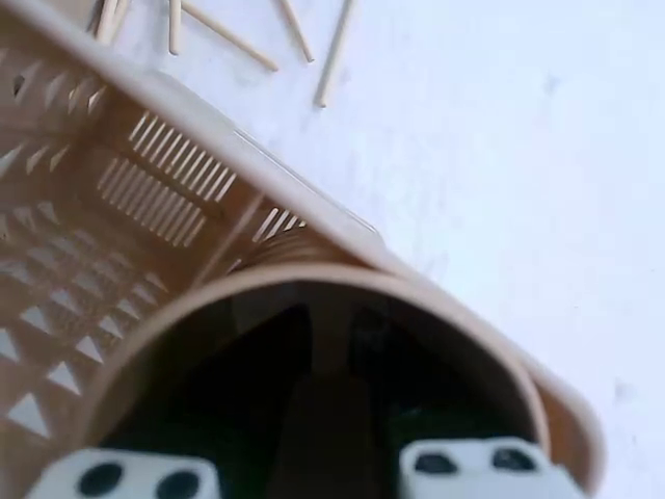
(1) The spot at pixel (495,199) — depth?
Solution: 25.8 cm.
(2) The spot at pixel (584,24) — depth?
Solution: 29.4 cm.
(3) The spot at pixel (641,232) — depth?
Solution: 28.7 cm.
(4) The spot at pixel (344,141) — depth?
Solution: 23.9 cm.
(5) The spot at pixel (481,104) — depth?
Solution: 26.3 cm.
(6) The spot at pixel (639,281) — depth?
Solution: 28.1 cm.
